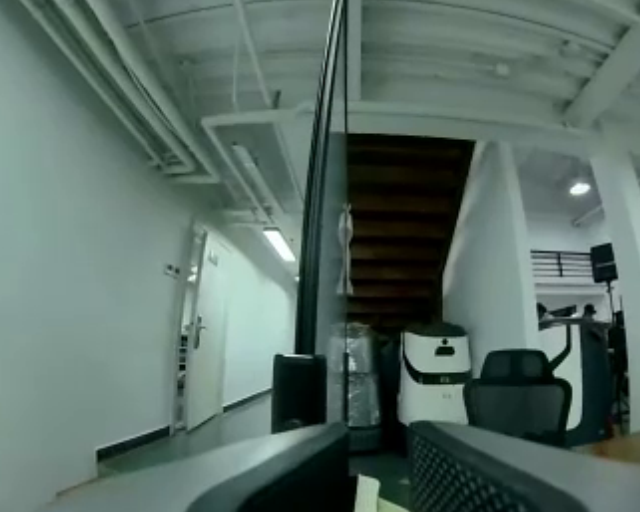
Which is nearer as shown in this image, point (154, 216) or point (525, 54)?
point (525, 54)

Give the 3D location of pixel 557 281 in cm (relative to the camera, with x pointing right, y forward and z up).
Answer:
(487.1, 506.8, -51.6)

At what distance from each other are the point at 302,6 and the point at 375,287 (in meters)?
2.54

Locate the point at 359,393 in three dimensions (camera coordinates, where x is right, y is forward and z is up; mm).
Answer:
(295, 2219, -1085)

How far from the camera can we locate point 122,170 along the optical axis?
210.0 cm

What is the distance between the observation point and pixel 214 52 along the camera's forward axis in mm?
1737

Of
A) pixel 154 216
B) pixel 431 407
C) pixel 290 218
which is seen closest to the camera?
pixel 431 407

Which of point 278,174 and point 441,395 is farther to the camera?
point 278,174

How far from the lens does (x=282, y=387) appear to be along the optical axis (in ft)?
0.51

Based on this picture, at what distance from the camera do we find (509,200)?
5.785 feet

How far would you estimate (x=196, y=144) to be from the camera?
2.16 metres

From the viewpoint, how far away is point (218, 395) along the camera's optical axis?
342.2 centimetres

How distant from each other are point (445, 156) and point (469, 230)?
0.69m

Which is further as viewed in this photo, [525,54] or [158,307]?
[158,307]

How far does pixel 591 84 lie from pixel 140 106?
2987 millimetres

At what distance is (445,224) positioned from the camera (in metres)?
2.65

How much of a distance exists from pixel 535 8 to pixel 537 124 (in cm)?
76.7

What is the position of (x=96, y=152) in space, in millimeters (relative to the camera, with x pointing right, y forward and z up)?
(-1545, 1830, 708)

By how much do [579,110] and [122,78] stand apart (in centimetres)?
299.9

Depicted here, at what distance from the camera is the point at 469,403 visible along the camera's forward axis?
1.23 meters

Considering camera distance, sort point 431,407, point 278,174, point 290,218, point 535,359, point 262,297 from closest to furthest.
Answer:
point 535,359, point 431,407, point 278,174, point 290,218, point 262,297

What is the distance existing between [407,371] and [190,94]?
8.658 ft

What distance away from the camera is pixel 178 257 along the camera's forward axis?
9.554 ft
